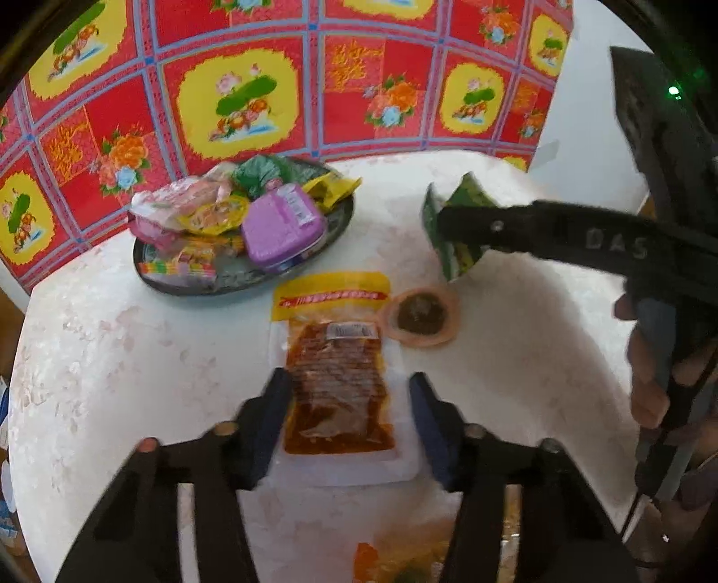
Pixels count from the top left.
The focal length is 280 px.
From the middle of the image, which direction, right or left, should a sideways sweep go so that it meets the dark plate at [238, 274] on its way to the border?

left

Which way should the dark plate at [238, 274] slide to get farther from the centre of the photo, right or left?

left

